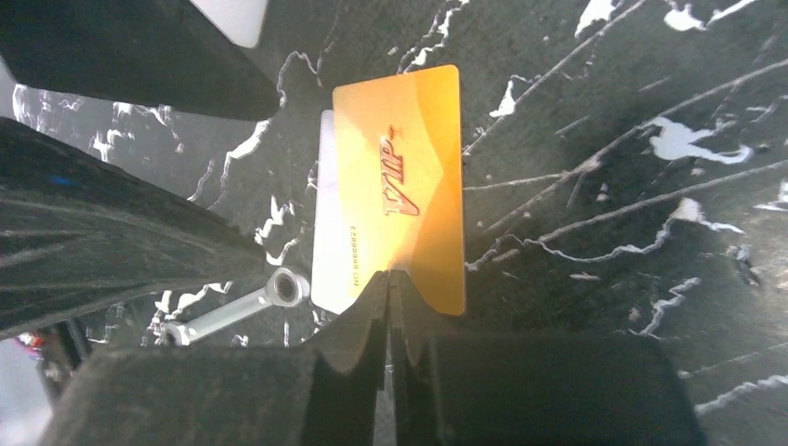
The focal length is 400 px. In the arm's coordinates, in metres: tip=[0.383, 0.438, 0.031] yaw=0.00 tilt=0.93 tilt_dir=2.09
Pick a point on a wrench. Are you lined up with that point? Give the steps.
Wrench: at (285, 290)
Spot straight below the gripper: (400, 274)
Error right in the image ≈ -0.060 m
Error up in the image ≈ -0.014 m
Image right, in the arm's axes = (cos(yaw), sin(yaw)) = (cos(0.00), sin(0.00)) = (1.000, 0.000)
Image up, in the arm's axes = (-sin(yaw), cos(yaw)) = (0.000, 1.000)
Move = error right × image right + error up × image up = -0.060 × (1.000, 0.000) + (-0.014) × (0.000, 1.000) = (-0.060, -0.014) m
Target = tip + move = (0.383, 0.438) + (-0.060, -0.014) = (0.323, 0.424) m
Distance to move = √((-0.060)² + (-0.014)²) = 0.062 m
Lined up (within 0.02 m)? 0.062 ≥ 0.02, so no
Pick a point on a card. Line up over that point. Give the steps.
Card: at (398, 111)
Spot straight below the gripper: (400, 274)
Error right in the image ≈ 0.002 m
Error up in the image ≈ 0.061 m
Image right, in the arm's axes = (cos(yaw), sin(yaw)) = (cos(0.00), sin(0.00)) = (1.000, 0.000)
Image up, in the arm's axes = (-sin(yaw), cos(yaw)) = (0.000, 1.000)
Move = error right × image right + error up × image up = 0.002 × (1.000, 0.000) + 0.061 × (0.000, 1.000) = (0.002, 0.061) m
Target = tip + move = (0.383, 0.438) + (0.002, 0.061) = (0.385, 0.499) m
Distance to move = √(0.002² + 0.061²) = 0.061 m
Already lined up (within 0.02 m)? 0.061 ≥ 0.02, so no
